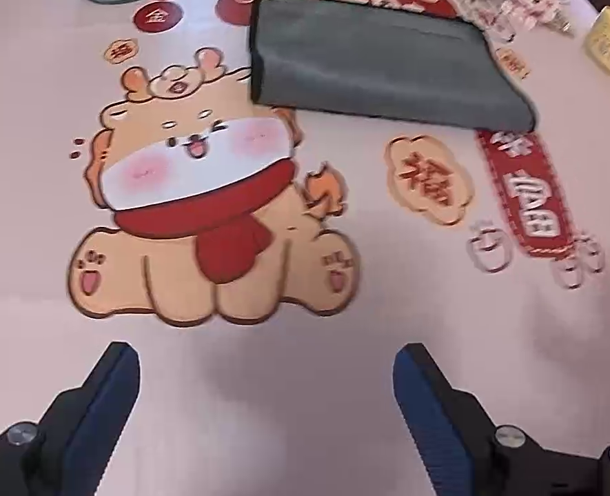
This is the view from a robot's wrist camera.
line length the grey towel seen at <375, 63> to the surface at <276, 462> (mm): 358
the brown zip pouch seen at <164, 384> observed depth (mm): not found
